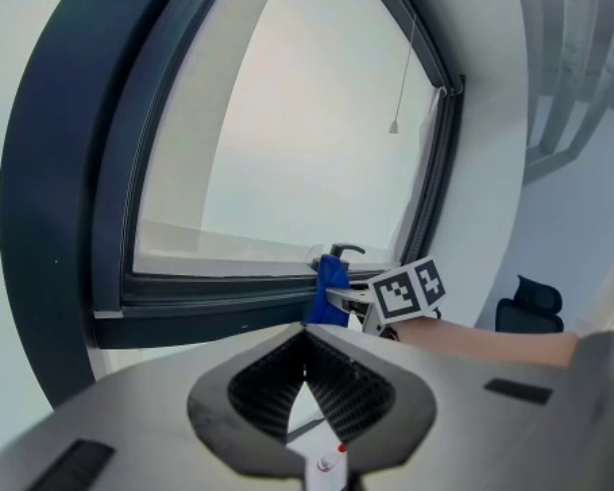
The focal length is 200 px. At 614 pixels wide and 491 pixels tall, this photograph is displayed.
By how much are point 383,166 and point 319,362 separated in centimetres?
54.3

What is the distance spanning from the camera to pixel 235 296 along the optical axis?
283mm

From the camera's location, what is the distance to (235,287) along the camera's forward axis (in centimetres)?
28.6

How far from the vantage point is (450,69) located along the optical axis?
46.4 cm

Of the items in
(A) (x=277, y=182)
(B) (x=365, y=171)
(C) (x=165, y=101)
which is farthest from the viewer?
(B) (x=365, y=171)

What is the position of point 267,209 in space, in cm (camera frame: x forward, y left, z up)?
(34.4, 6.8, 6.1)

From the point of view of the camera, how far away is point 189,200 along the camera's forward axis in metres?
0.255

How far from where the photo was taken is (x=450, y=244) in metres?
0.653

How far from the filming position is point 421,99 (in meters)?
0.548

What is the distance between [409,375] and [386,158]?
0.565 meters

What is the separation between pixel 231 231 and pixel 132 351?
27.0 centimetres

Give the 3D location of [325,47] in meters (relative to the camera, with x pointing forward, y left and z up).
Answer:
(0.282, -0.039, 0.371)

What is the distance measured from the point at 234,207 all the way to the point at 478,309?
2.573 feet

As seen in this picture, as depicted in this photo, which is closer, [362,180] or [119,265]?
[119,265]

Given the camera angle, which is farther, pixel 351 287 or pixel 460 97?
pixel 460 97

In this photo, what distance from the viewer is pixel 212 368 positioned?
0.222 ft

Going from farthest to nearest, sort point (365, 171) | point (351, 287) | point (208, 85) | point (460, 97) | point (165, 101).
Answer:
point (460, 97)
point (365, 171)
point (351, 287)
point (208, 85)
point (165, 101)

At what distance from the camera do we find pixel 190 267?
0.865 ft

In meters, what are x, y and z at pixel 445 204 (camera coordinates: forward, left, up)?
(0.666, -0.518, 0.143)

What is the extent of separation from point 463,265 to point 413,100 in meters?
0.576

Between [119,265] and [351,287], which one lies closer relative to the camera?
[119,265]

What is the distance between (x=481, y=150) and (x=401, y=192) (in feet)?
1.179

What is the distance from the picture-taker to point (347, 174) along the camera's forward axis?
43.8 centimetres
